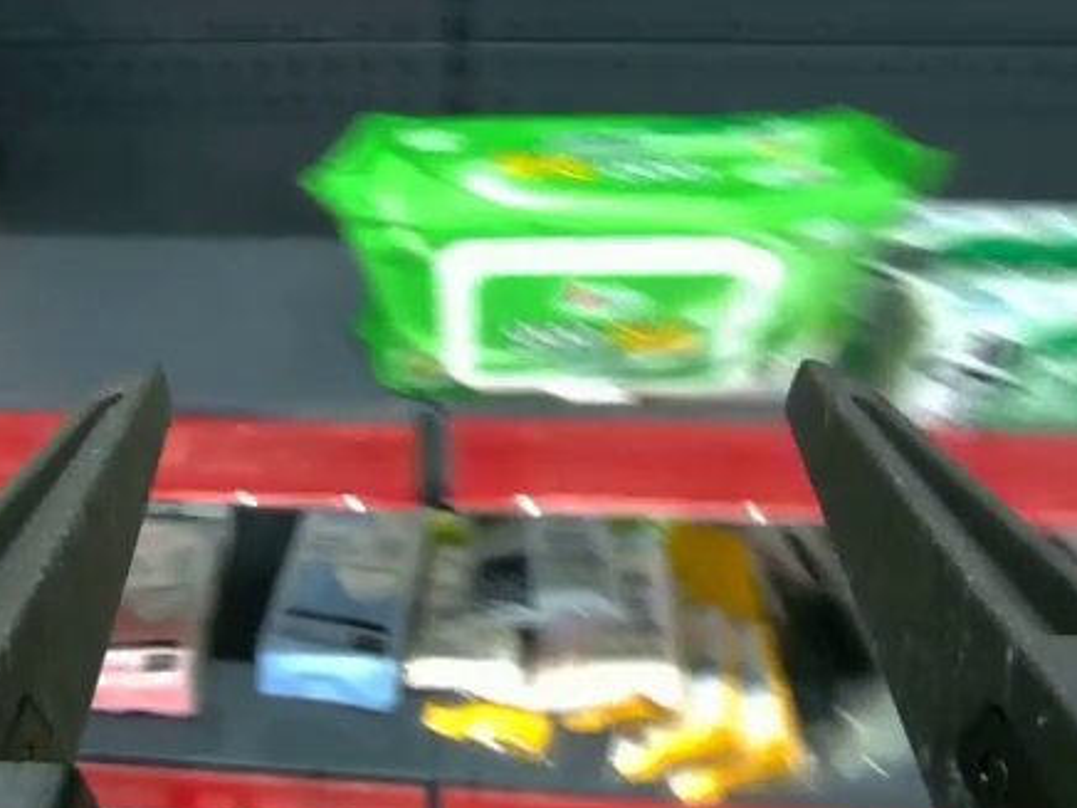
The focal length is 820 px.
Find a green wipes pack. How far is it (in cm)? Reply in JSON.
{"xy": [608, 258], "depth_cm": 28.4}
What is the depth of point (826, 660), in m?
0.677
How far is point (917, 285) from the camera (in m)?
0.322
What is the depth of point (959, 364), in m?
0.313
